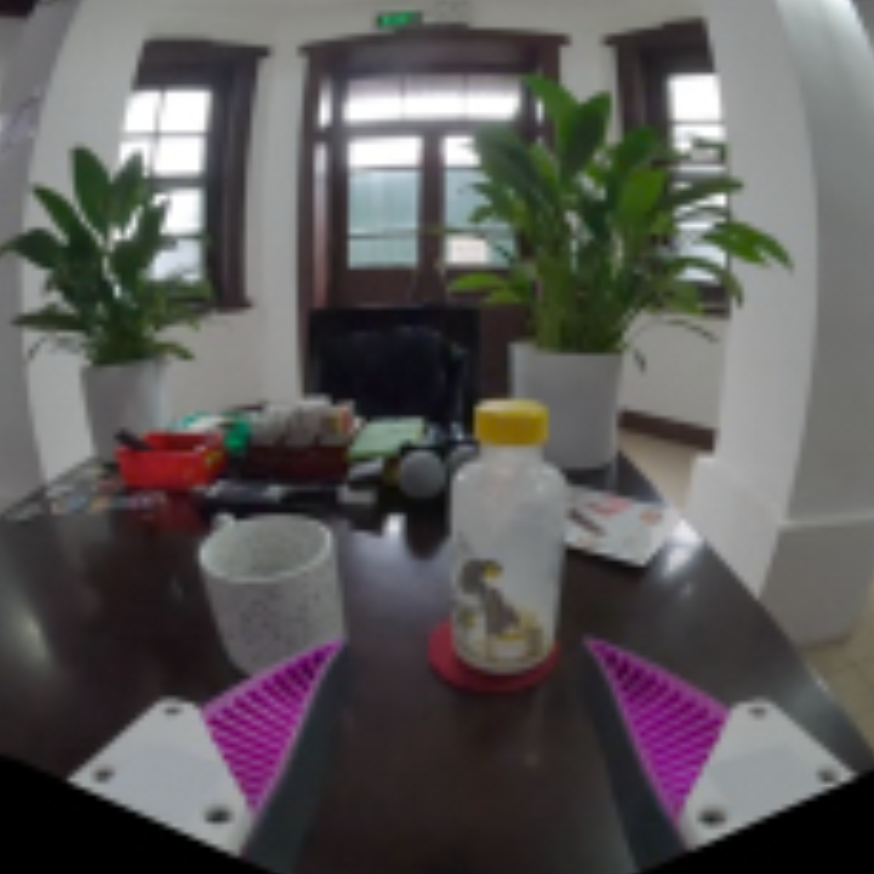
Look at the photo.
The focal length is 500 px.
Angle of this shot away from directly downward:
74°
